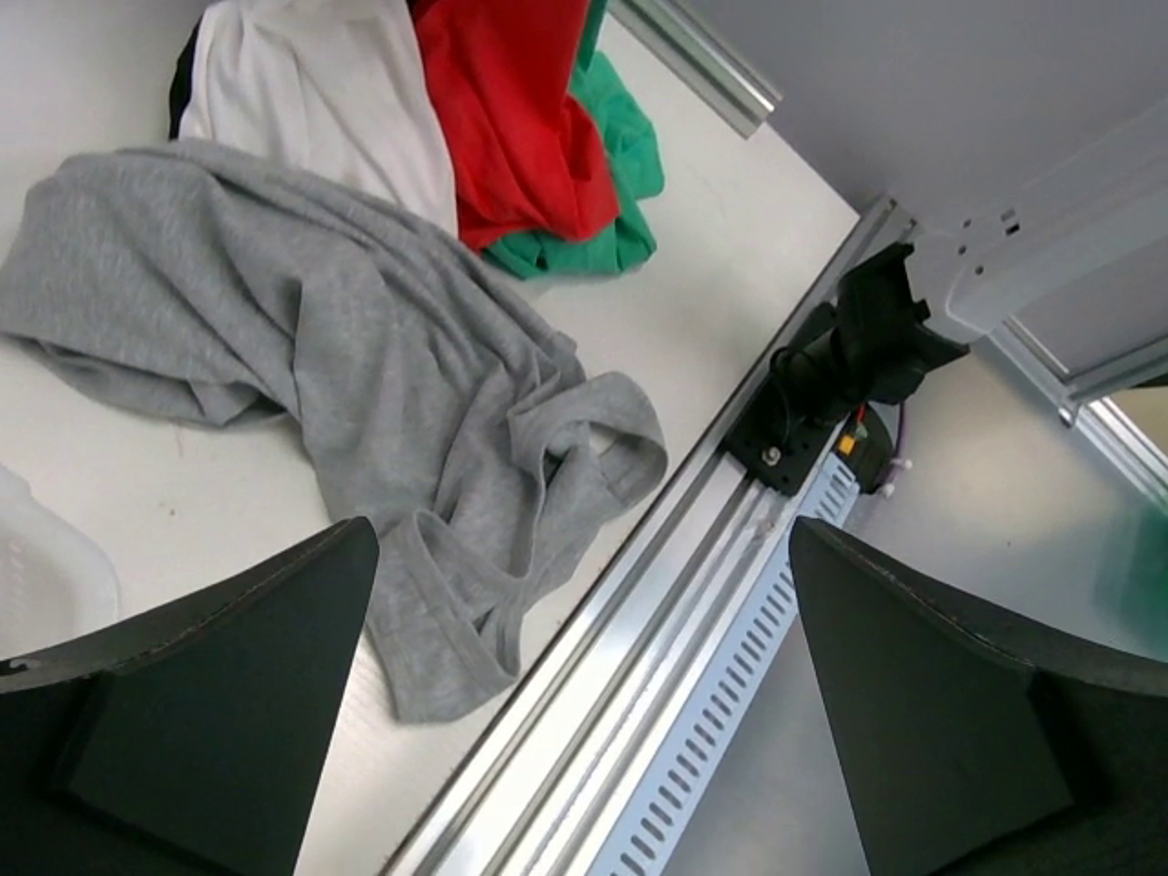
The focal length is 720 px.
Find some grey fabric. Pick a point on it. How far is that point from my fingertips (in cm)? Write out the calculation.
Where the fingertips would meet: at (579, 532), depth: about 14.9 cm
Grey fabric: at (208, 283), depth: about 35.7 cm
Ahead = object depth - fingertip depth = 35.7 - 14.9 = 20.8 cm
Right of the fingertips: about -18.9 cm
Down from the fingertips: about -10.0 cm
Distance = sqrt(ahead^2 + right^2 + down^2) = sqrt(20.8^2 + (-18.9)^2 + (-10.0)^2) = 29.8 cm
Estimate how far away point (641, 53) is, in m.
0.671
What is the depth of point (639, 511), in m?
0.494
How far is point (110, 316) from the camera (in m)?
0.357
